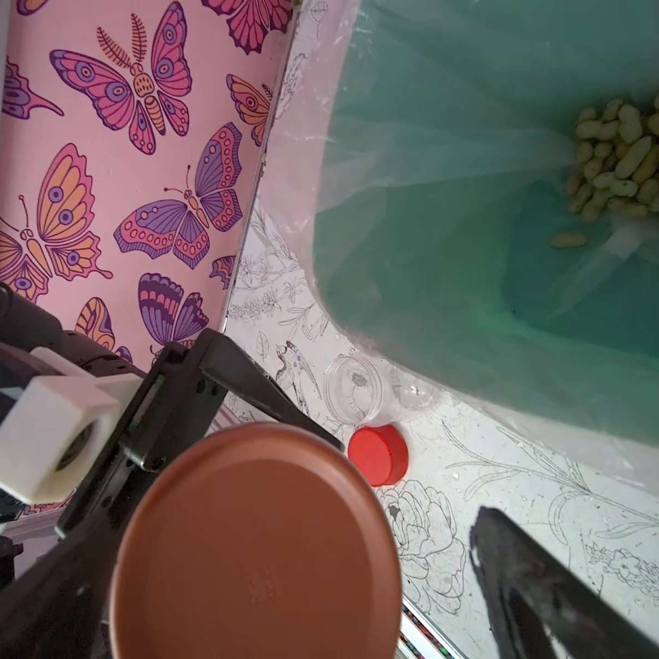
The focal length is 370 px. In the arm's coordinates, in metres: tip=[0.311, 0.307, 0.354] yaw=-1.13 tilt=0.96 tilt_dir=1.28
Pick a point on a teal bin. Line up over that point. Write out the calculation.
Teal bin: at (588, 339)
Spot straight below the gripper: (341, 515)
Gap right in the image ≈ 0.016 m
Gap up in the image ≈ 0.063 m
Image right, in the arm's axes = (cos(yaw), sin(yaw)) = (cos(-1.13), sin(-1.13)) = (0.427, -0.904)
Image up, in the arm's axes = (-sin(yaw), cos(yaw)) = (0.904, 0.427)
Move = gap right · image right + gap up · image up = 0.016 · (0.427, -0.904) + 0.063 · (0.904, 0.427) = (0.064, 0.012) m
New position = tip + move = (0.311, 0.307) + (0.064, 0.012) = (0.375, 0.319) m
Distance to move = √(0.064² + 0.012²) = 0.065 m
Already lined up (within 0.02 m)? 0.065 ≥ 0.02, so no
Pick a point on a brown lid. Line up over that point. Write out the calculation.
Brown lid: at (259, 568)
Spot straight below the gripper: (341, 515)
Gap right in the image ≈ -0.015 m
Gap up in the image ≈ -0.013 m
Image right, in the arm's axes = (cos(yaw), sin(yaw)) = (cos(-1.13), sin(-1.13)) = (0.427, -0.904)
Image up, in the arm's axes = (-sin(yaw), cos(yaw)) = (0.904, 0.427)
Move = gap right · image right + gap up · image up = -0.015 · (0.427, -0.904) + (-0.013) · (0.904, 0.427) = (-0.018, 0.008) m
New position = tip + move = (0.311, 0.307) + (-0.018, 0.008) = (0.293, 0.315) m
Distance to move = √((-0.018)² + 0.008²) = 0.01970 m
Already lined up (within 0.02 m)? 0.01970 < 0.02, so yes
